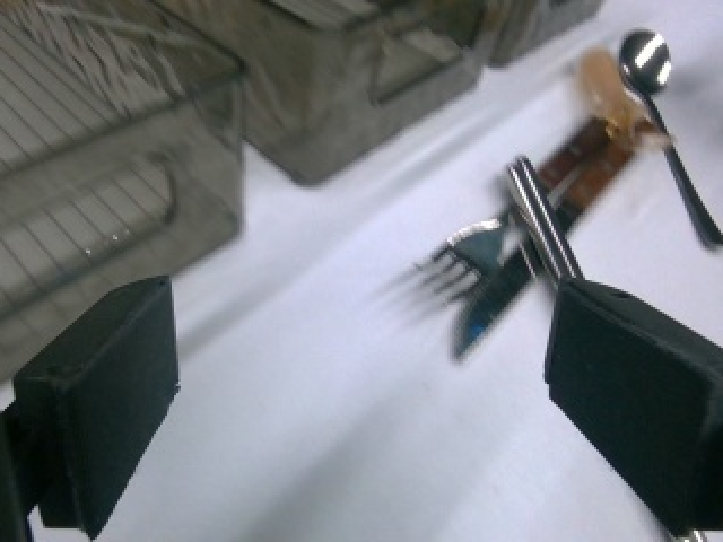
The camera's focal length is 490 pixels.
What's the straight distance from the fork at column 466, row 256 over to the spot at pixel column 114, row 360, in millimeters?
173mm.

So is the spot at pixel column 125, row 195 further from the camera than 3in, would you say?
Yes.

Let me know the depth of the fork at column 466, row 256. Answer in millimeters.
221mm.

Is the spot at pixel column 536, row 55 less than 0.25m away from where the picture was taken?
No.

